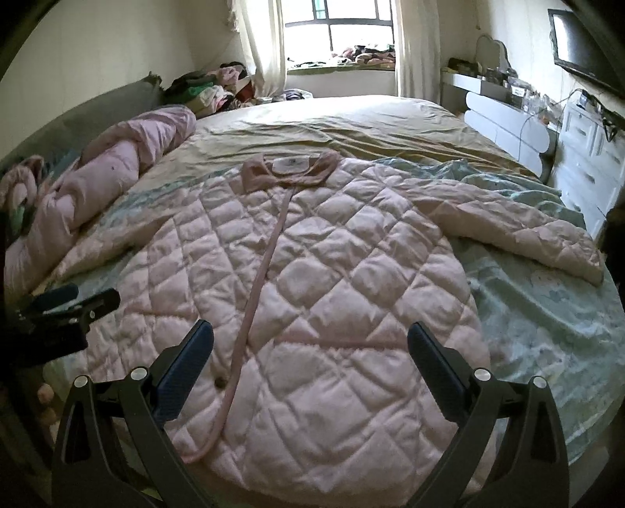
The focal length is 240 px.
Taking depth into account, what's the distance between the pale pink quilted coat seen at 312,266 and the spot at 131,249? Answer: ~42.3 centimeters.
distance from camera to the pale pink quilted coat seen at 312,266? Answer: ~30.8 centimeters.
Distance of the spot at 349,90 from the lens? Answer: ~221.0 centimeters.
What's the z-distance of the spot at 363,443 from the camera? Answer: ~14.6 centimeters.
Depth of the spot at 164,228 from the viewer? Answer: ~42.6 centimeters.
